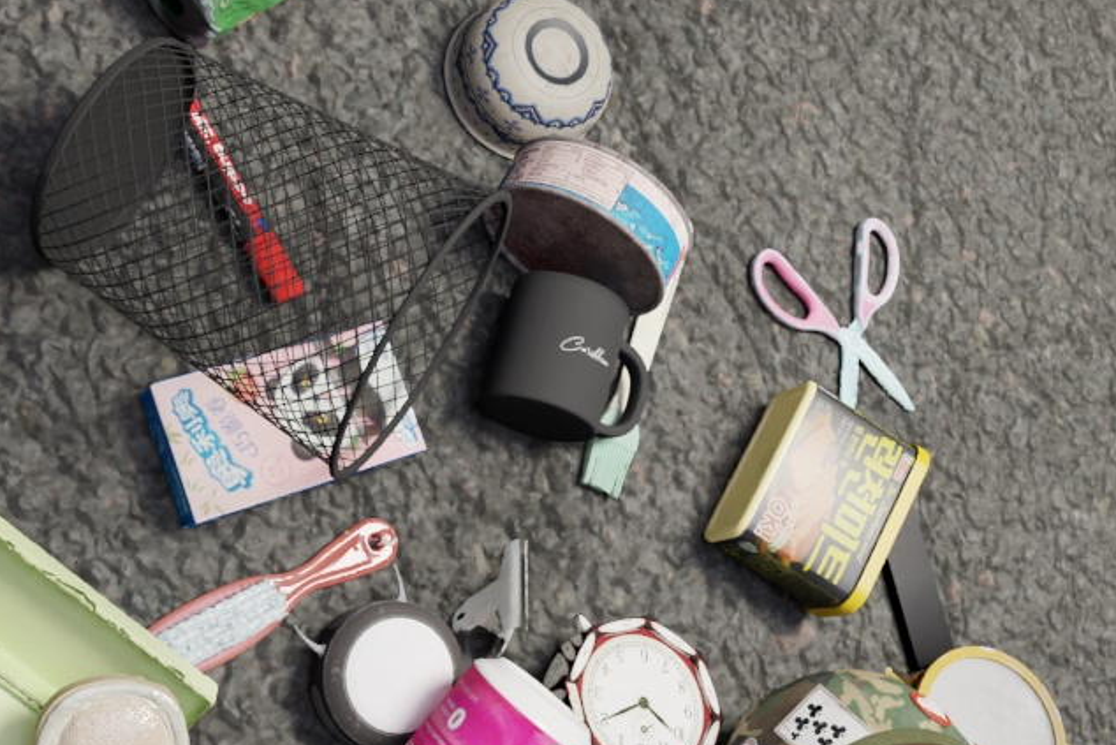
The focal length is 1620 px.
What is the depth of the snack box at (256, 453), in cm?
97.7
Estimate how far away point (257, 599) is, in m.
0.941
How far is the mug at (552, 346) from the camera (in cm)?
105.1
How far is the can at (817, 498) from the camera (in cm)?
110.8
